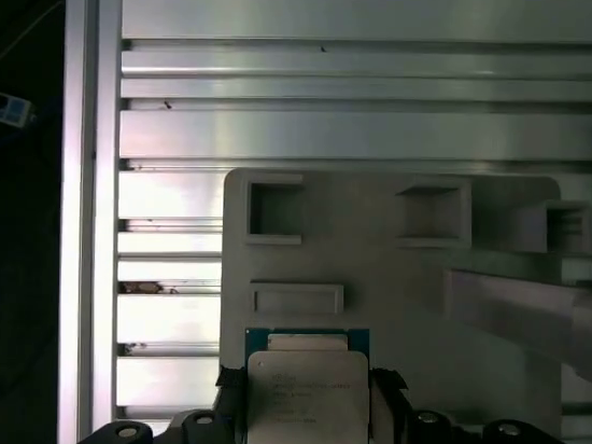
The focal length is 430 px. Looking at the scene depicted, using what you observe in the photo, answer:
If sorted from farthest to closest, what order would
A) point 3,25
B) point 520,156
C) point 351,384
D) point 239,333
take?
point 3,25 → point 520,156 → point 239,333 → point 351,384

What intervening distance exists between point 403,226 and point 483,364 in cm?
10.2

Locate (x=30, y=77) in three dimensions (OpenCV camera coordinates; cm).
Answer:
(-68.5, -37.4, 106.7)

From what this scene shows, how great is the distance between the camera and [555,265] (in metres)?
0.28

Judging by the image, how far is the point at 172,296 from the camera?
10.66 inches

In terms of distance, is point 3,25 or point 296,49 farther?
point 3,25

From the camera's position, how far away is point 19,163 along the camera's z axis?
1.05 meters

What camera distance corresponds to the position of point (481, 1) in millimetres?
289

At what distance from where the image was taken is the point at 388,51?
0.29 metres

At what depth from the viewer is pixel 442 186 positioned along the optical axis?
0.24 metres

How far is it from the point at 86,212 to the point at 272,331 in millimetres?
177

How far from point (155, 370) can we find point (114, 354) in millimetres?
28

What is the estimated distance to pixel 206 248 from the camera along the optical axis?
0.27 meters

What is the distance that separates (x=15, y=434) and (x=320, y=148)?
47.37 inches

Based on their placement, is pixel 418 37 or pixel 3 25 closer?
pixel 418 37

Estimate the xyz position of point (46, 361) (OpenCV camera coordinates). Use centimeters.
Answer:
(-62.8, 35.2, 104.3)

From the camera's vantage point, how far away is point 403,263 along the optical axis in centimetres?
27.3

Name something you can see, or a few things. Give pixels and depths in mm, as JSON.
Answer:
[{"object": "grey fixture plate", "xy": [391, 282], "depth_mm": 272}, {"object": "cpu", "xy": [307, 402], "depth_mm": 151}]
